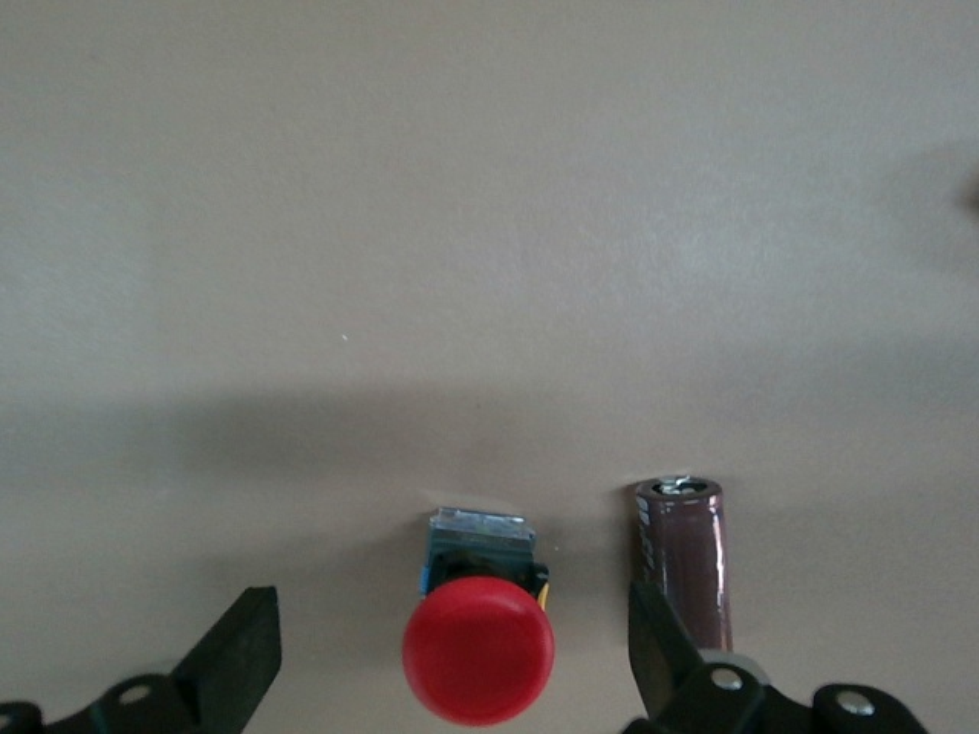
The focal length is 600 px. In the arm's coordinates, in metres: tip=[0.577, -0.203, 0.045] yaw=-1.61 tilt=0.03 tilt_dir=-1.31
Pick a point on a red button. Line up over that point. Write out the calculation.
Red button: at (476, 649)
Where the gripper would land: (457, 597)
Gap right in the image ≈ 0.005 m
Gap up in the image ≈ -0.009 m
Image right, in the arm's axes = (cos(yaw), sin(yaw)) = (cos(-1.61), sin(-1.61)) = (-0.039, -0.999)
Image up, in the arm's axes = (-sin(yaw), cos(yaw)) = (0.999, -0.039)
Move = gap right × image right + gap up × image up = 0.005 × (-0.039, -0.999) + (-0.009) × (0.999, -0.039) = (-0.009, -0.005) m
New position = tip + move = (0.577, -0.203) + (-0.009, -0.005) = (0.568, -0.208) m
Length of the move = √((-0.009)² + (-0.005)²) = 0.010 m
Lined up already (within 0.02 m)? 0.010 < 0.02, so yes
